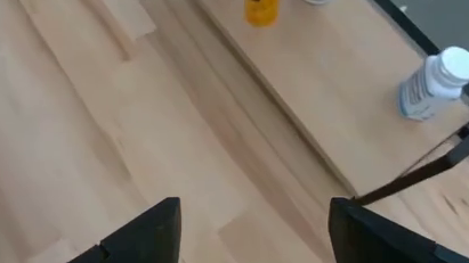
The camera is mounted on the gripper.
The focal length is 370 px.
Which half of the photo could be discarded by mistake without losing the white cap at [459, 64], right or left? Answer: left
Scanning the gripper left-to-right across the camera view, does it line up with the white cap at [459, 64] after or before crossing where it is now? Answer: after
